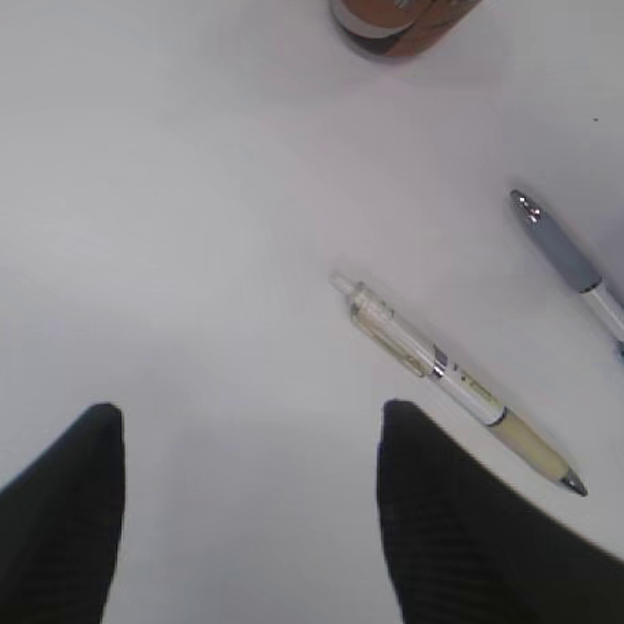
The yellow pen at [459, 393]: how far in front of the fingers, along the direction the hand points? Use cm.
Around 15.2 cm.
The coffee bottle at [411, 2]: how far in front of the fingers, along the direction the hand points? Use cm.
Around 16.7 cm.
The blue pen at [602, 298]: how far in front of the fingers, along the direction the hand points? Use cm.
Around 18.0 cm.
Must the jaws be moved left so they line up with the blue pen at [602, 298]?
No.
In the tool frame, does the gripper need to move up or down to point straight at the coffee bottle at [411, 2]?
Up.
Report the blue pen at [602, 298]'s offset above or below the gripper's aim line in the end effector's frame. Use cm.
4.7 cm down.
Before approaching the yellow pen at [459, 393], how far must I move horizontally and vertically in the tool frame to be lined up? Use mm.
91 mm right; 80 mm down.
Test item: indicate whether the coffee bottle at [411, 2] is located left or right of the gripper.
Right.
